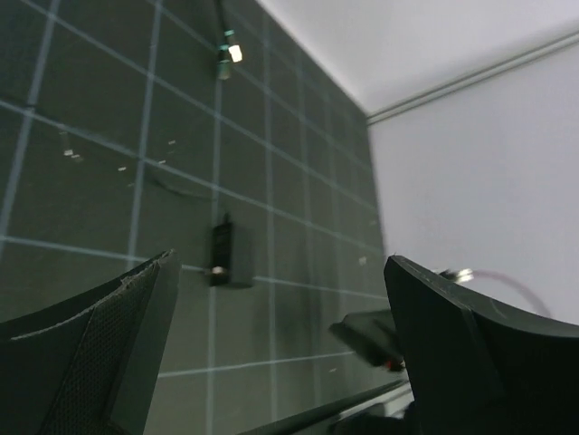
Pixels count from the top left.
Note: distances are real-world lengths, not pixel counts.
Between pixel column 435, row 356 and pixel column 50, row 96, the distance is fourteen inches.
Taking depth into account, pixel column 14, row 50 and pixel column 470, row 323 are fifteen inches apart.
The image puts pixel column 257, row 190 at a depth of twenty inches.
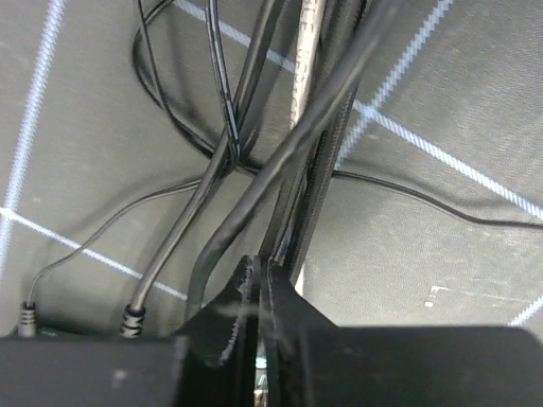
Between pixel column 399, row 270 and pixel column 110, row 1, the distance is six inches.
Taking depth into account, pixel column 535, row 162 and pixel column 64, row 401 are six inches apart.
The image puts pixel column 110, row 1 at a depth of five inches.
